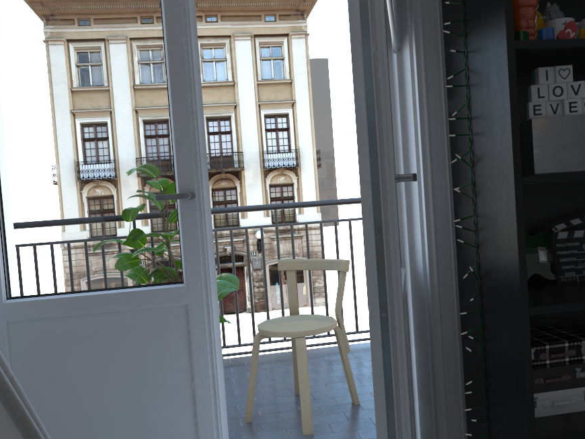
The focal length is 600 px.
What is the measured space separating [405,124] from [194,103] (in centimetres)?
63

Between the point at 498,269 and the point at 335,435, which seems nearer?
the point at 498,269

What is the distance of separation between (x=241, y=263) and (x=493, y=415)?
22621 millimetres

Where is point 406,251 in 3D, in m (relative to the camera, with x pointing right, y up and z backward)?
(0.36, -0.10, -1.85)

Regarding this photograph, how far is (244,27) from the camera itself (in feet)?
78.1

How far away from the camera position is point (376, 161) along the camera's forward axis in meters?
1.26

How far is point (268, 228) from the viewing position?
2407 centimetres

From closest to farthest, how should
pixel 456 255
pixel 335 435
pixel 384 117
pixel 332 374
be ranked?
1. pixel 384 117
2. pixel 456 255
3. pixel 335 435
4. pixel 332 374

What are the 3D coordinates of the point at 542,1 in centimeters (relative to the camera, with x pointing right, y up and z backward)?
(72, 62, -170)

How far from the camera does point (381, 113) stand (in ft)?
4.13

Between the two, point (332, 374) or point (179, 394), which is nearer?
point (179, 394)

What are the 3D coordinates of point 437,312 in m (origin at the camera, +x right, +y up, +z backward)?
(0.42, -0.27, -1.71)

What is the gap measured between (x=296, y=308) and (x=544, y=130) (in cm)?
185

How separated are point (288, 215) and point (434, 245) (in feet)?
74.8

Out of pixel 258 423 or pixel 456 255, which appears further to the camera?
pixel 258 423

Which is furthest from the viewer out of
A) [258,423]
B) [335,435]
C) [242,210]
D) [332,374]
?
[242,210]

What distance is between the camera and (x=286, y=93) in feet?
79.4

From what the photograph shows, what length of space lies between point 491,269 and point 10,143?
1.35 metres

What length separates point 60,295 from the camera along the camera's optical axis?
1711 mm

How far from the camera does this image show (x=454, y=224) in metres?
1.68

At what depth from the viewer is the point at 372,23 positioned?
125cm

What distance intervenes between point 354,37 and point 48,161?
3.13ft

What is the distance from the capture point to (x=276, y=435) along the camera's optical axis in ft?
8.50
